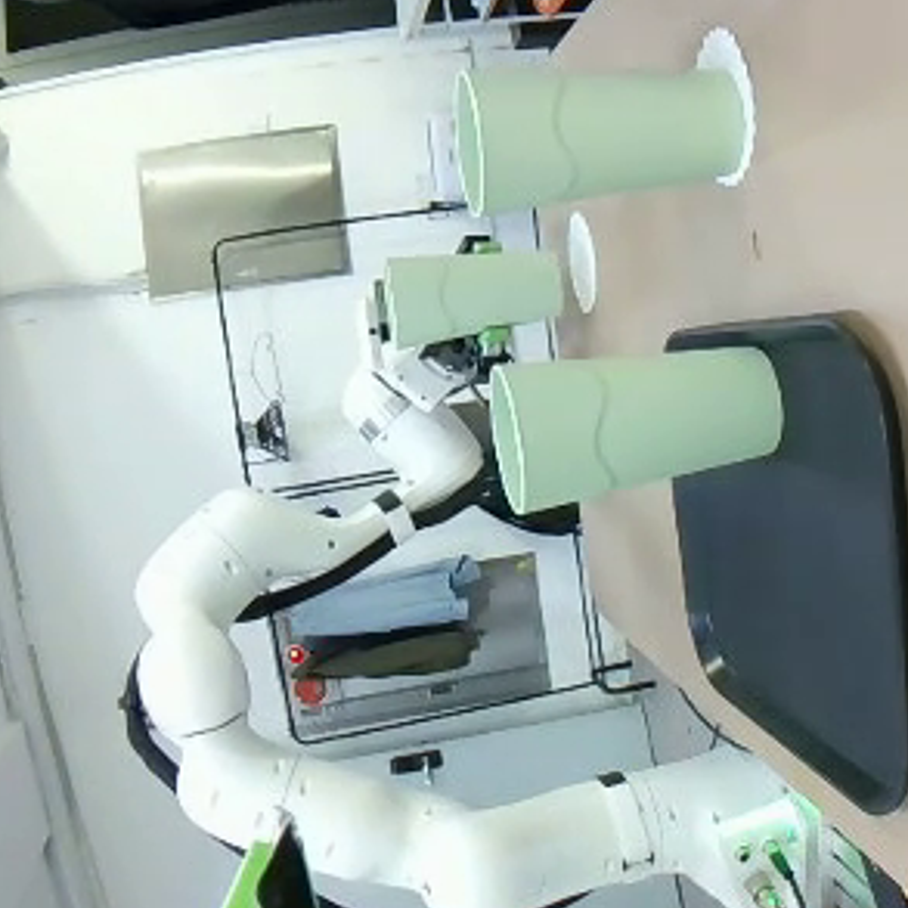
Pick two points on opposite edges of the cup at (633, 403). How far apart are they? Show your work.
True span ≈ 6.8 cm
Endpoints: (623, 359), (650, 477)
Apparent span = √((650 − 623)² + (477 − 359)²) = 121 px
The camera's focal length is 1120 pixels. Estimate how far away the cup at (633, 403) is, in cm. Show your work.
Depth = focal length × true span ÷ apparent span = 1120 × 6.8 ÷ 121 = 62.9 cm
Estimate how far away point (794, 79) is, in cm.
54.7
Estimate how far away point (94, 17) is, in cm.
379.4
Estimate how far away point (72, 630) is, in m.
4.083
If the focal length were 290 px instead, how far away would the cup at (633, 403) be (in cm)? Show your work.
Depth = focal length × true span ÷ apparent span = 290 × 6.8 ÷ 121 = 16.3 cm
